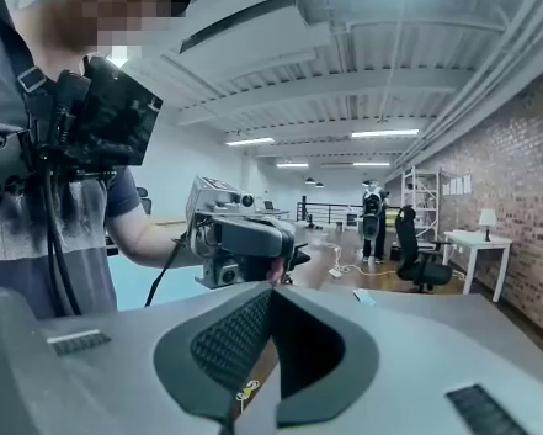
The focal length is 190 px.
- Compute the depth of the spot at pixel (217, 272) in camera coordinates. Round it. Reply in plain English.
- Measured from the camera, the spot at pixel (217, 272) is 22 cm away.
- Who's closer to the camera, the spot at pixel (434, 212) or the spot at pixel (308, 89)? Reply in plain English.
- Of the two, the spot at pixel (434, 212) and the spot at pixel (308, 89), the one nearest the camera is the spot at pixel (308, 89).
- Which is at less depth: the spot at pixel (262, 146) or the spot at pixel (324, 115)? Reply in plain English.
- Of the two, the spot at pixel (262, 146) and the spot at pixel (324, 115), the one nearest the camera is the spot at pixel (324, 115).
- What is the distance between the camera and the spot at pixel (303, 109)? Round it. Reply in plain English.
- In camera coordinates, the spot at pixel (303, 109) has a depth of 327 cm.
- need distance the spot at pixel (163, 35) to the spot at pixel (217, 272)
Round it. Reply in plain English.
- Measured point to point, the spot at pixel (163, 35) and the spot at pixel (217, 272) are 226 cm apart.
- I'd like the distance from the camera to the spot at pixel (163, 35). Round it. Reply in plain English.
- In this image, the depth of the spot at pixel (163, 35) is roughly 113 cm.
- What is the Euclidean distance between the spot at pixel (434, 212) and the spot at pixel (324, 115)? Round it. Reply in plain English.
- The distance from the spot at pixel (434, 212) to the spot at pixel (324, 115) is 334 cm.
